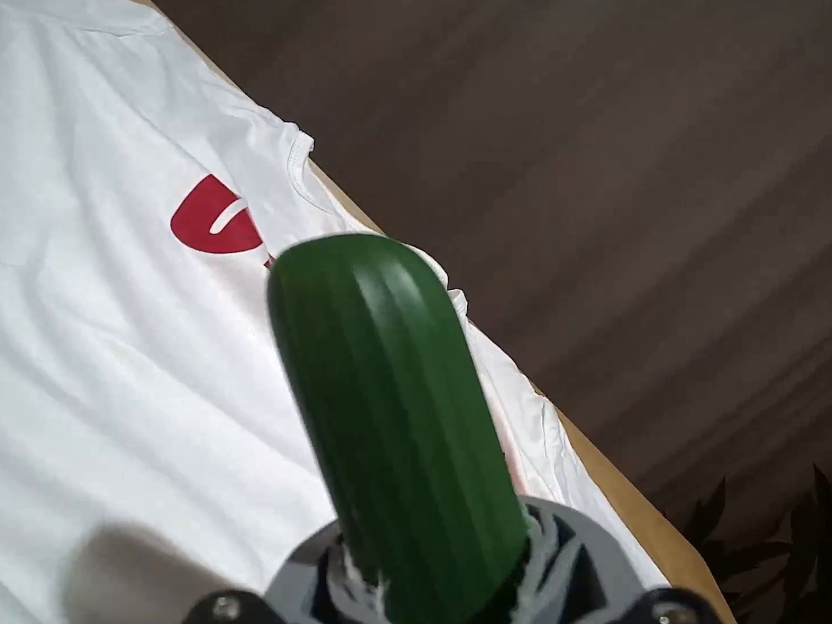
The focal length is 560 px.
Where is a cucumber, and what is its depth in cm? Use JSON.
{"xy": [400, 411], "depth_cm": 8.2}
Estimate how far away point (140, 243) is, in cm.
19.7
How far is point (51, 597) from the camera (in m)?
0.098
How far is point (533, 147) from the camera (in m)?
1.043
